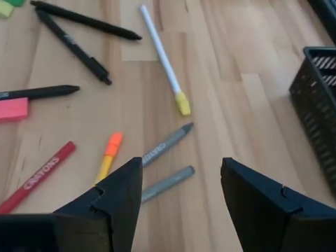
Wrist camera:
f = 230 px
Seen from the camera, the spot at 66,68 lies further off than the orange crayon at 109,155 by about two inches.
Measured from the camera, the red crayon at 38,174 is seven inches away.
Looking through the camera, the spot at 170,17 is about twelve inches away.
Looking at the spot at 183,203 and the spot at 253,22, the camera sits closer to the spot at 183,203.
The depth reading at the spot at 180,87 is ten inches.
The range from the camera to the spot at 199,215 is seven inches.
